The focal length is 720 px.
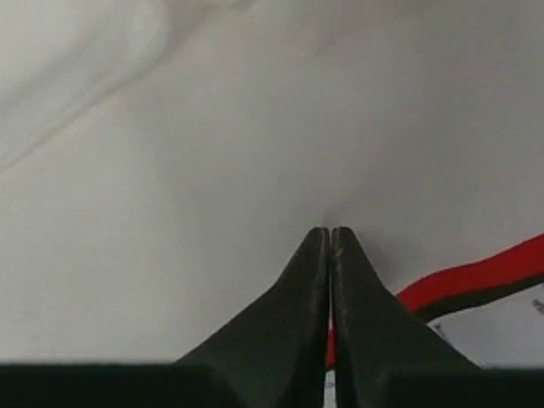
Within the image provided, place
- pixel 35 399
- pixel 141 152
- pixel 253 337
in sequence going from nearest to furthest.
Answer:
pixel 35 399, pixel 253 337, pixel 141 152

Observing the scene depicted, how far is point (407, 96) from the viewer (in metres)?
0.142

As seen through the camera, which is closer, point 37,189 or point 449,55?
point 449,55

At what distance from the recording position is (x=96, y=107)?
0.162 metres

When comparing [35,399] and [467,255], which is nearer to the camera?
[35,399]

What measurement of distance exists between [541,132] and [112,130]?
9.2cm

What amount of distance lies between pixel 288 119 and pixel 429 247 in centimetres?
4.1

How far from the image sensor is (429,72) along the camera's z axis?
5.48 inches

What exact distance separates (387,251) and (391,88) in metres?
0.036

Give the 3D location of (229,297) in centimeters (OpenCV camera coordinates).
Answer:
(-0.9, 2.1, 16.8)

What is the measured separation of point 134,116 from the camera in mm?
159

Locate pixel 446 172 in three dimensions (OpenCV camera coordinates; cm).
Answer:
(3.6, -0.6, 14.6)

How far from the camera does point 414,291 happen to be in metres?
0.158

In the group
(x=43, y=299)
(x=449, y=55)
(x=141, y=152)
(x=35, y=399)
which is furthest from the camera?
(x=43, y=299)

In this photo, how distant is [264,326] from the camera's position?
0.315ft

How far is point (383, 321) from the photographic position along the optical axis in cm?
9.6

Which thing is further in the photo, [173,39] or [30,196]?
[30,196]

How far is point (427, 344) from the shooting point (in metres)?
0.088

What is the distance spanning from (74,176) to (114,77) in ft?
0.091

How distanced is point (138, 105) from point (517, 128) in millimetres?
80

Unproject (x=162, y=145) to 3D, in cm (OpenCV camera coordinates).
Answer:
(-2.4, -1.3, 15.9)

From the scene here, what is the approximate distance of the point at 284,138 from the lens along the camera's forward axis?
0.150 metres
